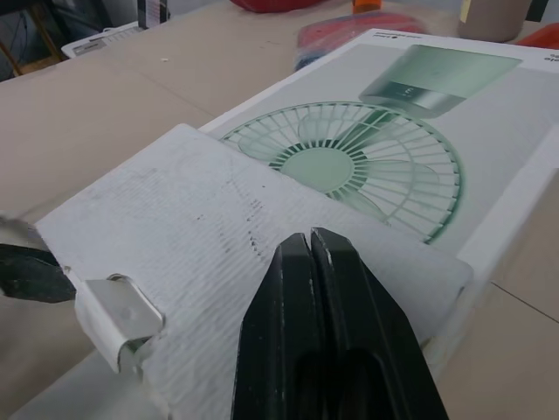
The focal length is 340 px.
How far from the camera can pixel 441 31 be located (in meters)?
0.415

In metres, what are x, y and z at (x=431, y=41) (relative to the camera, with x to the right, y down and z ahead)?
(0.100, -0.111, 0.220)

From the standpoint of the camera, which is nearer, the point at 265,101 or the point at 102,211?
the point at 102,211

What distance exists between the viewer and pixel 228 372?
0.084m

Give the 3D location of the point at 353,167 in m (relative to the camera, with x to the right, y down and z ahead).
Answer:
(0.032, -0.019, 0.144)

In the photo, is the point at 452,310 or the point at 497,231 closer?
the point at 452,310

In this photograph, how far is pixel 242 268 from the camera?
0.359ft

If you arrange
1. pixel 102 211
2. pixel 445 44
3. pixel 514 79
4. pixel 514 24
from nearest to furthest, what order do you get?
1. pixel 102 211
2. pixel 514 79
3. pixel 445 44
4. pixel 514 24

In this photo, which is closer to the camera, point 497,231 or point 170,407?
point 170,407

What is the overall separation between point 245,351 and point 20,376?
19.8cm

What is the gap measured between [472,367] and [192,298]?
0.440 feet

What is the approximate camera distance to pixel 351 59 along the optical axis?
0.725ft

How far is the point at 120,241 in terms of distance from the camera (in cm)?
12.9

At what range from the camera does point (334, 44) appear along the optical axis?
374mm

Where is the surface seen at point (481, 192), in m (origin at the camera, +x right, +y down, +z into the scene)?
(0.074, -0.007, 0.123)

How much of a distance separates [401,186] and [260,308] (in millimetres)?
86

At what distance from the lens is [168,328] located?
9.9cm

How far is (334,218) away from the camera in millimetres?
117

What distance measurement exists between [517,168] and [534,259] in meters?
0.090

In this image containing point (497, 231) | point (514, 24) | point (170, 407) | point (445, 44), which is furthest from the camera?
point (514, 24)

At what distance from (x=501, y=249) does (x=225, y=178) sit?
0.103 meters

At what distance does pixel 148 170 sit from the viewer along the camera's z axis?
0.156 meters

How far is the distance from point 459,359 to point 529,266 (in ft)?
0.234
